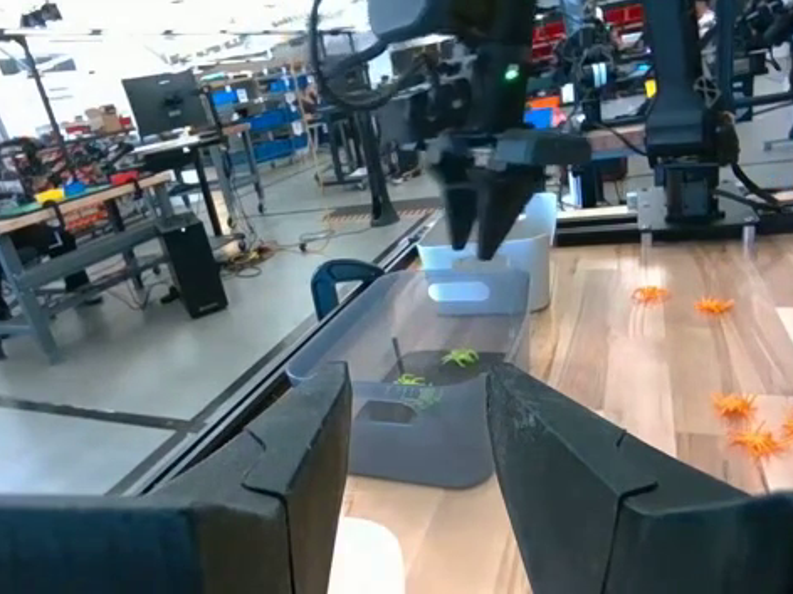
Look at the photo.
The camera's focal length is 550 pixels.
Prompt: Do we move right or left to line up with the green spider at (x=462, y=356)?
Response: Right

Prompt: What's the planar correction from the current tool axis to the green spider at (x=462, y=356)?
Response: 6.7 cm to the right, 16.2 cm down

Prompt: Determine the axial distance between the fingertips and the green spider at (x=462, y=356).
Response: 34.6 cm

